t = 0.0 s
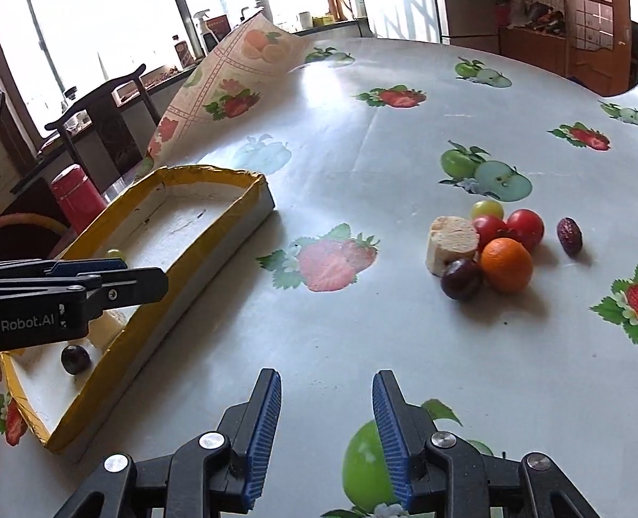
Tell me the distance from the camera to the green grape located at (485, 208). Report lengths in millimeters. 225
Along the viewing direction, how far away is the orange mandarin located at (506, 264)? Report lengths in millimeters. 171
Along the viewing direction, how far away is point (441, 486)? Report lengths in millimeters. 60
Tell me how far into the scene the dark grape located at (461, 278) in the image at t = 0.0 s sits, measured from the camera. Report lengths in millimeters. 181
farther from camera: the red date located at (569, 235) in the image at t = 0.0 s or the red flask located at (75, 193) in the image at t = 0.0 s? red flask
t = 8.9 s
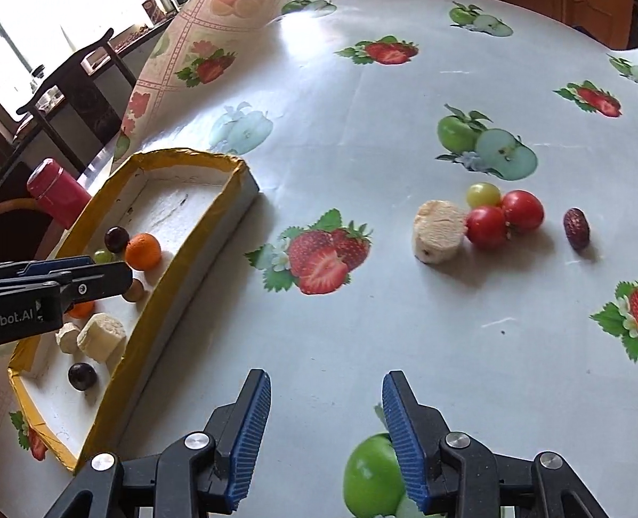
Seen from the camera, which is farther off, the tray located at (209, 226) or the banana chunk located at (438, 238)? tray
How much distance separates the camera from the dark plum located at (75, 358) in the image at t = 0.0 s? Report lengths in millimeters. 208
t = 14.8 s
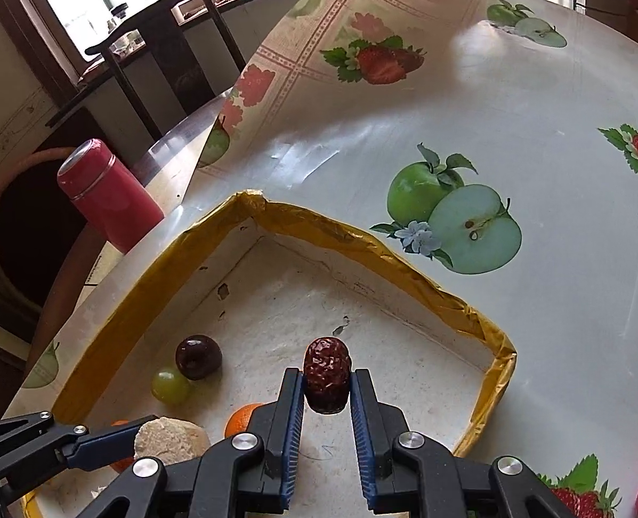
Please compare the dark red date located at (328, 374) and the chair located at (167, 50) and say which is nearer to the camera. dark red date
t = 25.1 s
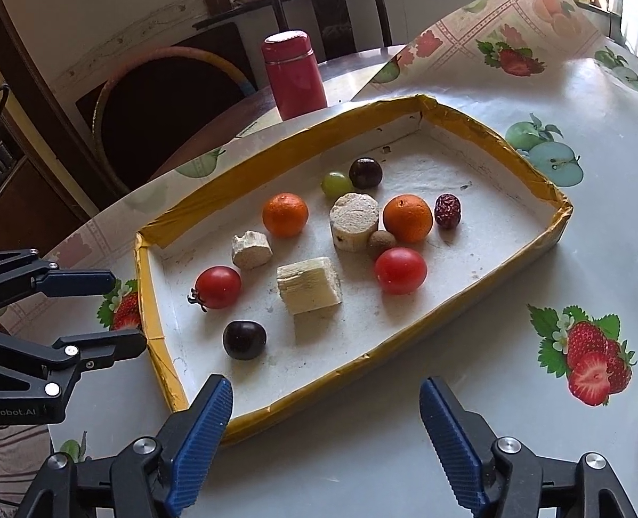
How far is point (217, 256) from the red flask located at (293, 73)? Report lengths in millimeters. 265
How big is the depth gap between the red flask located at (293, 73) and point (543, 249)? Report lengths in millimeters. 184
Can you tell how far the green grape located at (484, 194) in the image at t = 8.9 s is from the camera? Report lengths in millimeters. 205
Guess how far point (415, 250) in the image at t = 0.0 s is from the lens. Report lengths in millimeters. 237
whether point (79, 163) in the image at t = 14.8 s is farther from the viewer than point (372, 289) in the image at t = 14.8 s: yes
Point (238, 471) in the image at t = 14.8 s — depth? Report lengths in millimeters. 65
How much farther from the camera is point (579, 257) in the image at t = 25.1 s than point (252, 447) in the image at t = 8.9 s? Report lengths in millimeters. 111
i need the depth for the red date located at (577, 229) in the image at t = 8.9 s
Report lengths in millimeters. 169
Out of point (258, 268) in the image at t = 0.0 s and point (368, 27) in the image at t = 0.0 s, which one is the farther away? point (368, 27) in the image at t = 0.0 s
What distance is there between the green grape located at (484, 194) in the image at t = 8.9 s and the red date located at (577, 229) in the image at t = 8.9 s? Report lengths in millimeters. 72
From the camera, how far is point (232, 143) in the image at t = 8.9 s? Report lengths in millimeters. 335
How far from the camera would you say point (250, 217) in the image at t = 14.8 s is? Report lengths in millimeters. 212
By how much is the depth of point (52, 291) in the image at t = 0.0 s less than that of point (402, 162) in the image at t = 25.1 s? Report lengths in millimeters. 202
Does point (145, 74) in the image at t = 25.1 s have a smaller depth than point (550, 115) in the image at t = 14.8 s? no
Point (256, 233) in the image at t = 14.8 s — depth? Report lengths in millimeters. 224
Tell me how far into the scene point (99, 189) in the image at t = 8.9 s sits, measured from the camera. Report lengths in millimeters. 311
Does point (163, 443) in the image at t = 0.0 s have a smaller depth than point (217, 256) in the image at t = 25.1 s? yes
